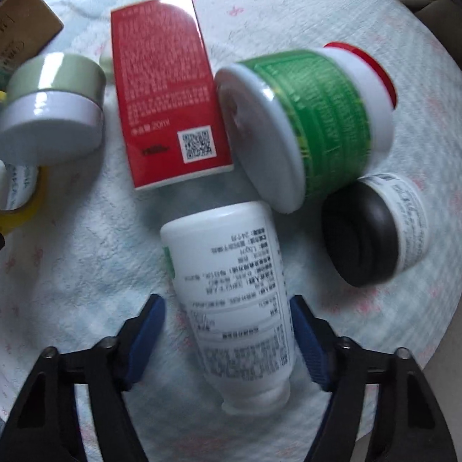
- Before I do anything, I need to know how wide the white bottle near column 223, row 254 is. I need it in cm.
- 4.0 centimeters, roughly.
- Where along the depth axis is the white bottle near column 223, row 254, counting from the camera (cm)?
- I'd estimate 7.3 centimeters.
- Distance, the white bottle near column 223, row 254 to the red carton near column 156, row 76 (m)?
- approx 0.067 meters
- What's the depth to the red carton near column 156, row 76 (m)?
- 0.055 meters or so.
